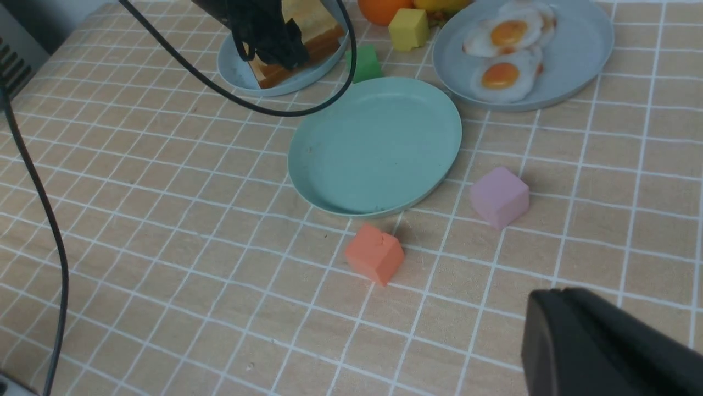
**Question:** How much is the width of the orange block seen at <374, 254>?
**Answer:** 48 mm.

**Question:** the lilac block seen at <498, 194> how wide
**Answer:** 47 mm.

**Question:** Range to the plate seen at <374, 150>?
**Answer:** 533 mm.

